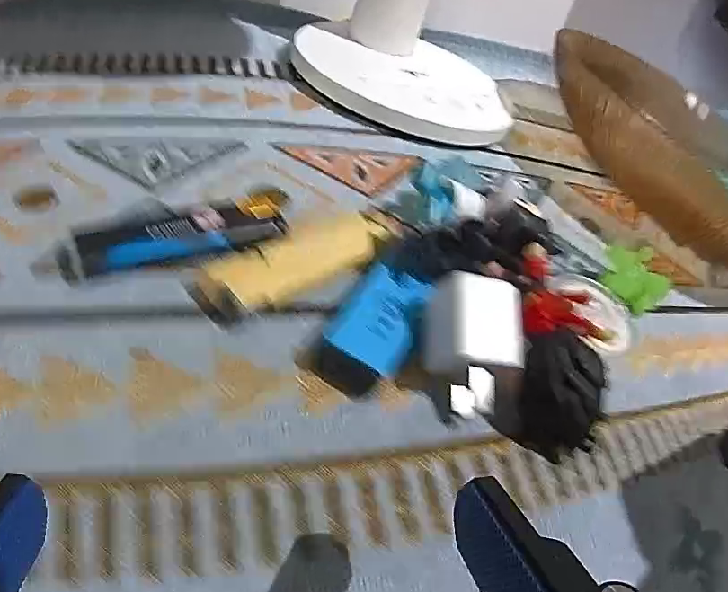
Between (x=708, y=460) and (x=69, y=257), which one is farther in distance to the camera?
(x=708, y=460)

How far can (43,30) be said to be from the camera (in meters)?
0.302

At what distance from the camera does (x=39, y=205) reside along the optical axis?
19.2 cm

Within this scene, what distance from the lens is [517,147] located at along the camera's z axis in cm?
36.3

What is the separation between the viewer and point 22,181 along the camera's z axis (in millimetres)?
198

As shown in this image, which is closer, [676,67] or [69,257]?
[69,257]

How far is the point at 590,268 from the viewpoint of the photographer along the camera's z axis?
0.939 ft

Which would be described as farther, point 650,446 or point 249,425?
point 650,446

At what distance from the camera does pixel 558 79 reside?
36.3 cm

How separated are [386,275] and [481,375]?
2.03 inches

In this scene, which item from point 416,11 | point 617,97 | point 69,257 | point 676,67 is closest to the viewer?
point 69,257

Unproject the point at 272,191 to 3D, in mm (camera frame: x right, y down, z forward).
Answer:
(-40, -47, 241)

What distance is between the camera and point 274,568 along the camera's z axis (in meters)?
0.130

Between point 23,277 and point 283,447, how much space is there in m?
0.108

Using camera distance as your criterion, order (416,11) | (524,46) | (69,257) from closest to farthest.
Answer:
1. (69,257)
2. (416,11)
3. (524,46)

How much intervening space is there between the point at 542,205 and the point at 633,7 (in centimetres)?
34.4

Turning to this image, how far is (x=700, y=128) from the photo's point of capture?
462 mm

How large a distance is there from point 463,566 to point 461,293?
0.280ft

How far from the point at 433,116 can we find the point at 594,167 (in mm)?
158

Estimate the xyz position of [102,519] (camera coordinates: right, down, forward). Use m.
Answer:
(-0.066, 0.058, 0.123)

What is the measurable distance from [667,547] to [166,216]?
0.230m

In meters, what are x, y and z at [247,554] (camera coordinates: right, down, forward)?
(-0.028, 0.067, 0.130)

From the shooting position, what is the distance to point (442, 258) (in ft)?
0.672
